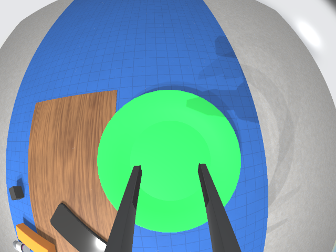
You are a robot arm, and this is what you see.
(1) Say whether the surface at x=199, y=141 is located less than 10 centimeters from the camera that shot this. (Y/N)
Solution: N.
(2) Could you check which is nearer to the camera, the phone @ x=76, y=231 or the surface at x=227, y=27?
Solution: The phone @ x=76, y=231.
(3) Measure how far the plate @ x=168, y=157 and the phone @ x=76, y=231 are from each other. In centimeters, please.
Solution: 24.4 centimeters.
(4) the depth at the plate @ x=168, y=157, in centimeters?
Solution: 23.4 centimeters.
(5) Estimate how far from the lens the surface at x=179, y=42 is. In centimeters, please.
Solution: 32.2 centimeters.
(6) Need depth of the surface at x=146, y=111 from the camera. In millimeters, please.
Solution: 245 millimeters.
